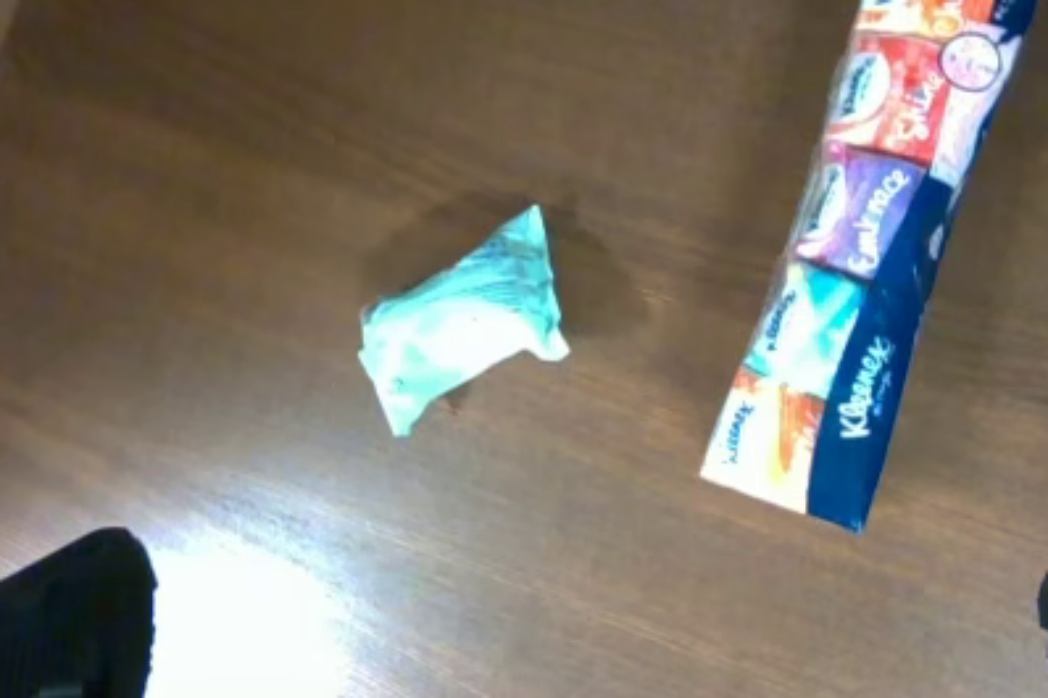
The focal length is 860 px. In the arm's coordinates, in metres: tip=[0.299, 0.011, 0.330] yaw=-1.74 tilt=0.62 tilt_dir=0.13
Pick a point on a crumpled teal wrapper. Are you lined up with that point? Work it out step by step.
Crumpled teal wrapper: at (464, 314)
Where the gripper would land if it went straight down: (762, 438)
Gap right in the image ~ -0.146 m
Gap up in the image ~ 0.056 m
Image right, in the arm's axes = (cos(yaw), sin(yaw)) = (cos(-1.74), sin(-1.74)) = (-0.168, -0.986)
Image up, in the arm's axes = (-sin(yaw), cos(yaw)) = (0.986, -0.168)
Move = gap right * image right + gap up * image up = -0.146 * (-0.168, -0.986) + 0.056 * (0.986, -0.168) = (0.080, 0.135) m
Target = tip + move = (0.299, 0.011) + (0.080, 0.135) = (0.379, 0.146) m
Distance to move = sqrt(0.080**2 + 0.135**2) = 0.157 m
Lined up (within 0.02 m)? 0.157 >= 0.02, so no
